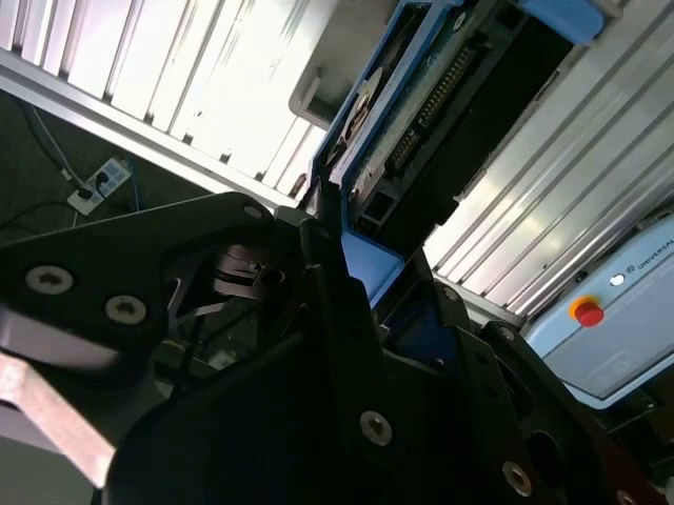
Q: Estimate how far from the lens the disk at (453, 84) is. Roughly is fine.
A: Its depth is about 11 cm.
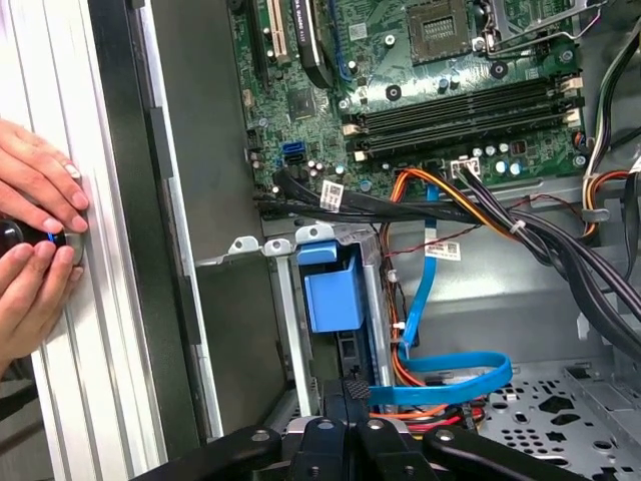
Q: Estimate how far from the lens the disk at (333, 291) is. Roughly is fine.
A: Its depth is about 18 cm.
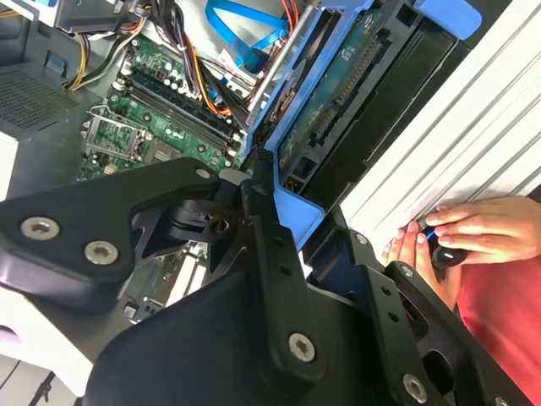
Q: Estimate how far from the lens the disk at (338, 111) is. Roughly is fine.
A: Its depth is about 12 cm.
